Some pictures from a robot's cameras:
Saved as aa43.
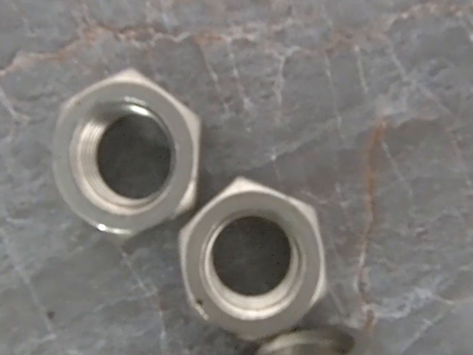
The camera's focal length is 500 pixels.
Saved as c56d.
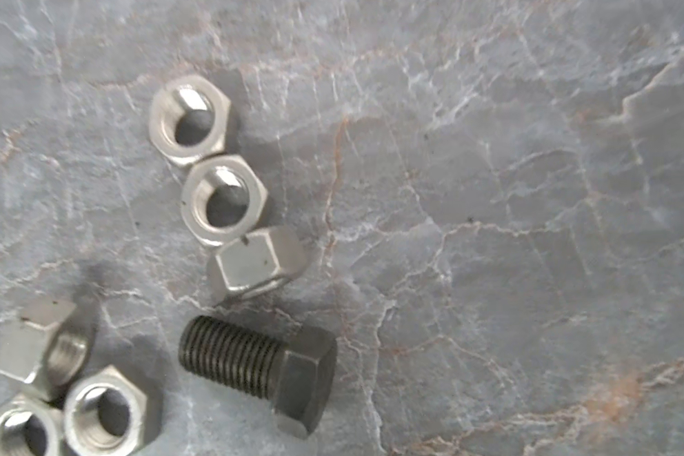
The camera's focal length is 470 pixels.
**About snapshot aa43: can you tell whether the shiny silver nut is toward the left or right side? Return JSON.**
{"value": "left"}

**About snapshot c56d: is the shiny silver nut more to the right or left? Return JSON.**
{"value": "left"}

